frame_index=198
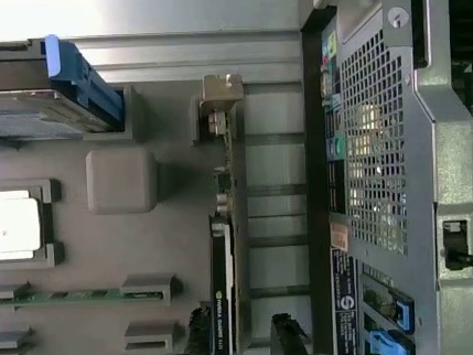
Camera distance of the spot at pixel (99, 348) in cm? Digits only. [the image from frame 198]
32.3
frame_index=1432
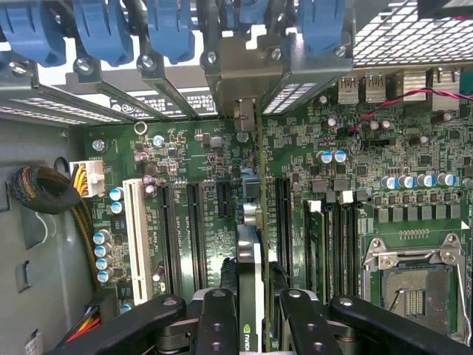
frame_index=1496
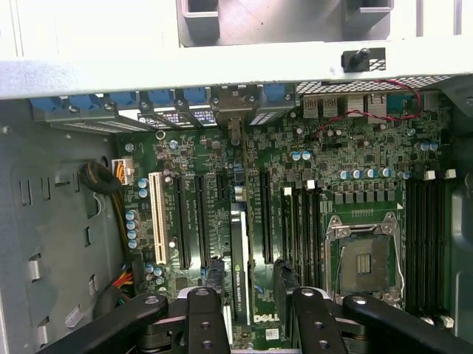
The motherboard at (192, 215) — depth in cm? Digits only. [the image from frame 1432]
20.6
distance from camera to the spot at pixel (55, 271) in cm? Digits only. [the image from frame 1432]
17.3
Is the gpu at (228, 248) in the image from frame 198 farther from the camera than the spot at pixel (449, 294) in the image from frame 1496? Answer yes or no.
No.
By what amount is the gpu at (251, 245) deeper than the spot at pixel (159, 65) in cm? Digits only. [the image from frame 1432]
4.1
